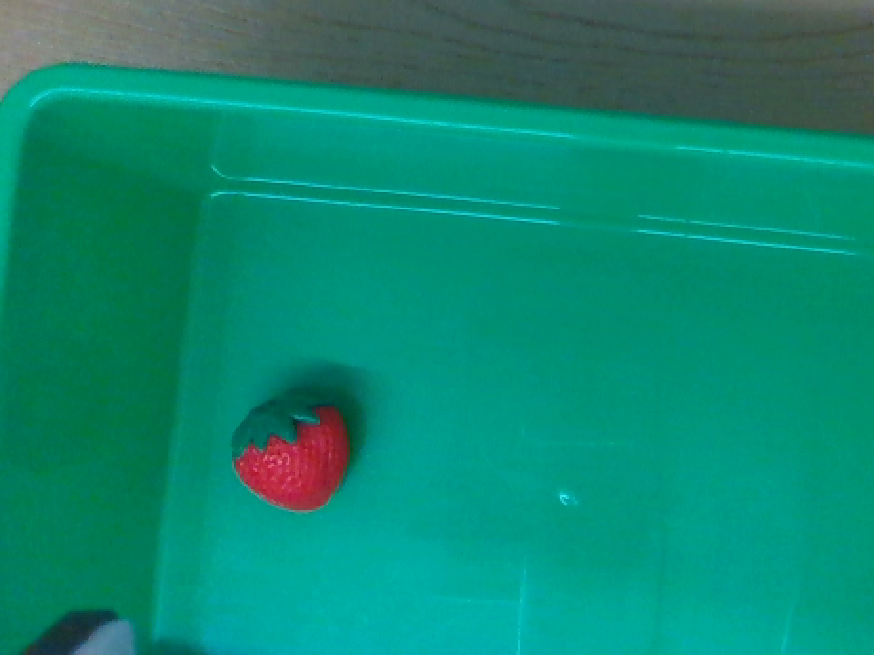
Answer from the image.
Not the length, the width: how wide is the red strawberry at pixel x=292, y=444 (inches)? About 1.8 in
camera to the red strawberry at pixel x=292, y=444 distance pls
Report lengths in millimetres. About 458 mm
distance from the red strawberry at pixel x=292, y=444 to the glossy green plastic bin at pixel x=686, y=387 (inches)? About 6.5 in
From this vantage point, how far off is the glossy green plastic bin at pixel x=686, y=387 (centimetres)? About 49.5 cm
